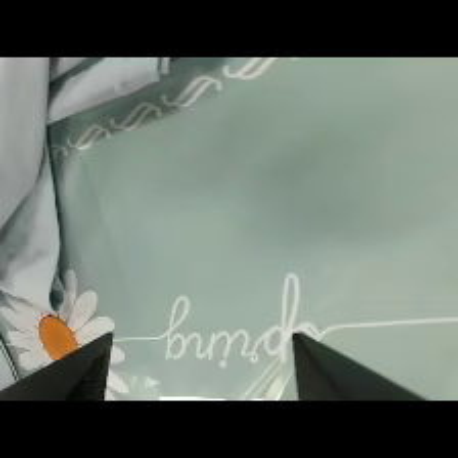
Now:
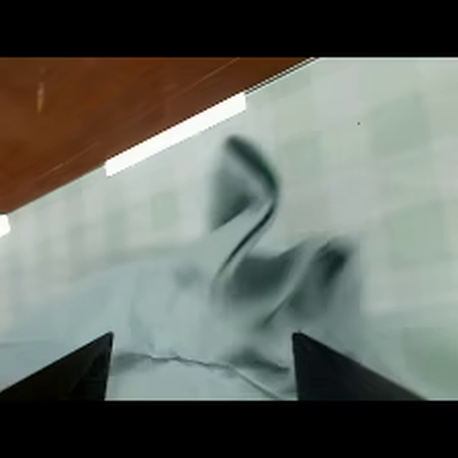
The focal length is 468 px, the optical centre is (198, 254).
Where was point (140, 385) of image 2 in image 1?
out of view
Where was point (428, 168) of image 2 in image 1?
out of view
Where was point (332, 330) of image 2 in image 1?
out of view
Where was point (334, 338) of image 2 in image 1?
out of view
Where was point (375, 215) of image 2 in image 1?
out of view
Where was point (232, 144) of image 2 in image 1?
out of view
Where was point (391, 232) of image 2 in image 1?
out of view
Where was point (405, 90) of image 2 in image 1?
out of view
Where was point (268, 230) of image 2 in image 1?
out of view
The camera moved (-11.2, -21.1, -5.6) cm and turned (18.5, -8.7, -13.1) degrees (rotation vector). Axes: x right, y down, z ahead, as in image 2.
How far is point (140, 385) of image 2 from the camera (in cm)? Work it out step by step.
Match in image 1: out of view, so can't triangulate
Estimated depth: about 48.5 cm
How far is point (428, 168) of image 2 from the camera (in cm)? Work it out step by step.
Match in image 1: out of view, so can't triangulate
Estimated depth: about 30.7 cm
